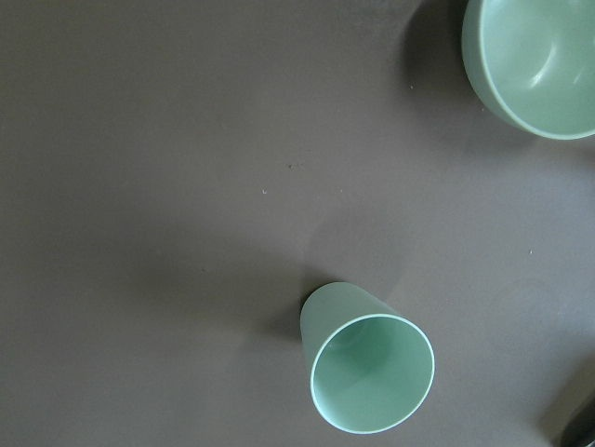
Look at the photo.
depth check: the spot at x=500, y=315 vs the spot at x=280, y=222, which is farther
spot at x=500, y=315

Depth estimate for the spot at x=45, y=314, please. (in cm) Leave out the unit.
28.8

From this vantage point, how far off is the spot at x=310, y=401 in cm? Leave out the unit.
34.1

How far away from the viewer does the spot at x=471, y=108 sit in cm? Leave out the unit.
31.5

